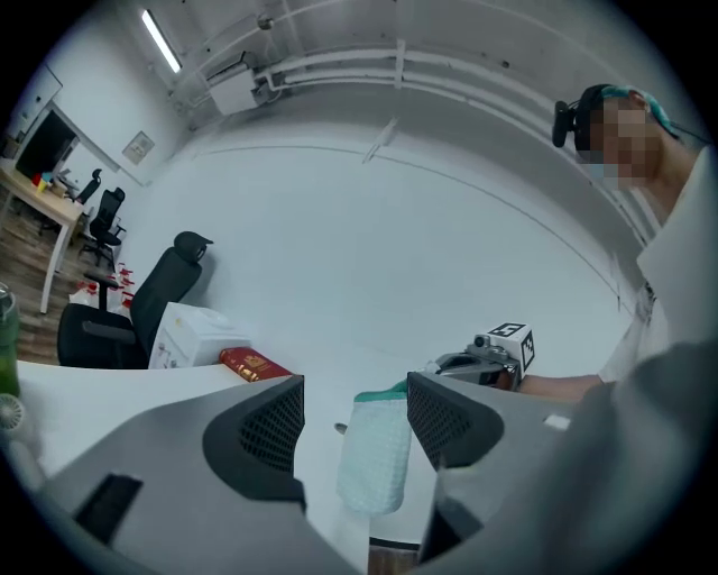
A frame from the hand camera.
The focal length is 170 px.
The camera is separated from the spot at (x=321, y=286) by 77.1 centimetres.
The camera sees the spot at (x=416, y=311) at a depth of 70.7 centimetres.
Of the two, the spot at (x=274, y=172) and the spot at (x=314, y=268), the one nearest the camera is the spot at (x=314, y=268).
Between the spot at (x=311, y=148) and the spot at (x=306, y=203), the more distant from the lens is the spot at (x=311, y=148).
